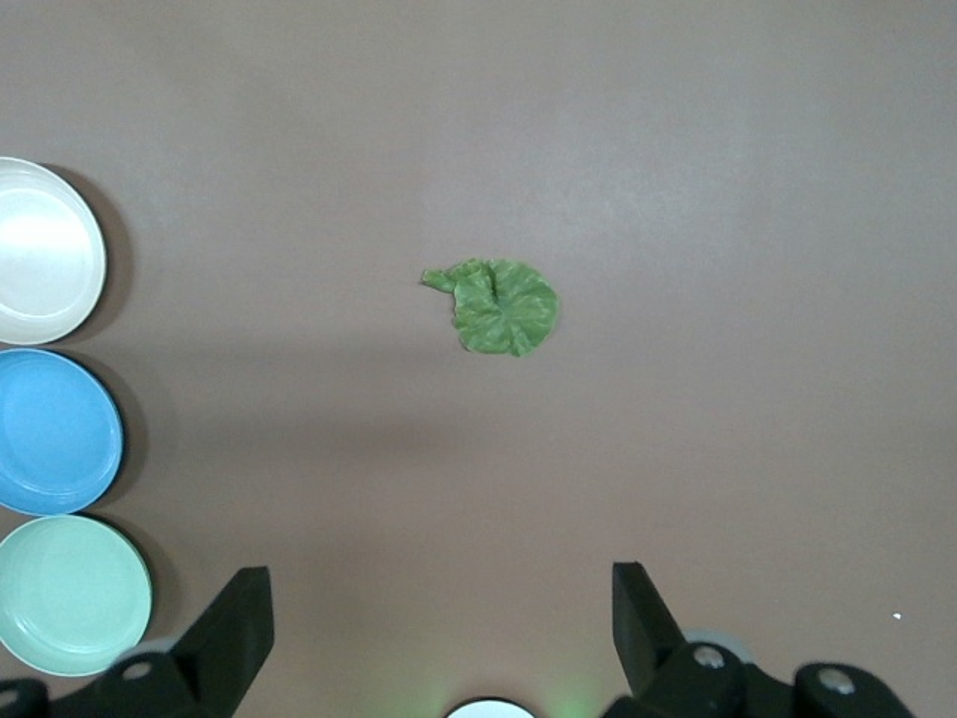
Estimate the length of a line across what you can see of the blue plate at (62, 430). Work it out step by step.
Physical span: about 18.4 cm
Opposite edges: (61, 356), (61, 513)
Apparent span = 513 - 356 = 157 px
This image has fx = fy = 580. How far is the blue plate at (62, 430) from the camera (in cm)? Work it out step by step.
Depth = focal length * physical span / apparent span = 580 * 18.4 / 157 = 68.0 cm
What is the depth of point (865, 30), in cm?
57.1
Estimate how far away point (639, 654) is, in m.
0.122
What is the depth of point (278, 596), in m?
0.693
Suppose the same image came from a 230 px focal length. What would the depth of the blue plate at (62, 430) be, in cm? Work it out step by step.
Depth = focal length * physical span / apparent span = 230 * 18.4 / 157 = 27.0 cm
